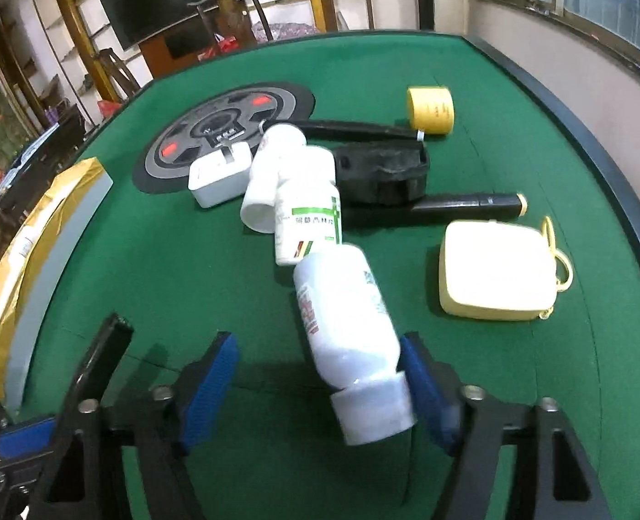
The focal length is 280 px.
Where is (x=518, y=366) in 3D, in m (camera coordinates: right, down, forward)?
(0.094, 0.051, 0.102)

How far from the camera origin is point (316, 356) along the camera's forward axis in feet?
0.316

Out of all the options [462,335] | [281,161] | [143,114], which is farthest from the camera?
[143,114]

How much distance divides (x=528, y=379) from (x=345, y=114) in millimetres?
257

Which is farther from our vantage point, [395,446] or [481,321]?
[481,321]

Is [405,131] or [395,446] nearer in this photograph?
[395,446]

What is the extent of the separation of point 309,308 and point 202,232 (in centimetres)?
11.8

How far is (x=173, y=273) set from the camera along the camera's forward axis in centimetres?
16.9

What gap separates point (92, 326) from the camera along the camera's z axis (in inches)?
6.12

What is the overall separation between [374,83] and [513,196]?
23.0cm

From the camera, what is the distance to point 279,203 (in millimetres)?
131

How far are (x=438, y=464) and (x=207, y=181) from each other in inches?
8.30

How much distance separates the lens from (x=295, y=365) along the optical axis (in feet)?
0.410

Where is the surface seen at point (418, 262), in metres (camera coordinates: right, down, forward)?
(0.052, 0.002, 0.144)

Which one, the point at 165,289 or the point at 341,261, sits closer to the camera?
the point at 341,261

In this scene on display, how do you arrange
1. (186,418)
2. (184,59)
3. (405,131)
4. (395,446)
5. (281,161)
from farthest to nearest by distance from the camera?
(184,59), (405,131), (281,161), (395,446), (186,418)

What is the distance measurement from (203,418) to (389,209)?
0.136 metres

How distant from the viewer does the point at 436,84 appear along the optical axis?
0.269 meters

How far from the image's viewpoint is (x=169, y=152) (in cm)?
26.9

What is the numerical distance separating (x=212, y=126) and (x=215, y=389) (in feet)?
0.961

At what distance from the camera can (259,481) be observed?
3.72 inches

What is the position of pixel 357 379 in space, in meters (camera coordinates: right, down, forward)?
(0.013, 0.041, 0.089)

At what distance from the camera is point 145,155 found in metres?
0.285
